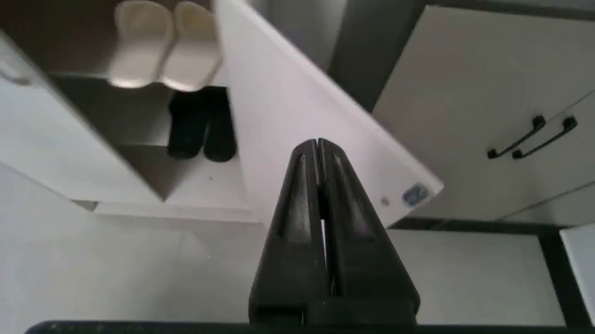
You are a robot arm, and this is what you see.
Query: Under 0.5 m from the camera, the surface at (457,315)?
[A] Yes
[B] No
Result: [B] No
Query: Is the surface at (548,107) in front of the surface at (425,220), as seen from the camera?
[A] Yes
[B] No
Result: [A] Yes
Query: Depth of the surface at (144,94) from the viewer?
[A] 1.568 m
[B] 0.802 m
[C] 0.410 m
[D] 3.065 m
Result: [B] 0.802 m
Query: The surface at (496,238) vs the surface at (31,316), which is nearer the lens?
[A] the surface at (496,238)
[B] the surface at (31,316)
Result: [B] the surface at (31,316)
Query: Camera distance of the surface at (160,239)?
[A] 0.656 m
[B] 1.027 m
Result: [B] 1.027 m
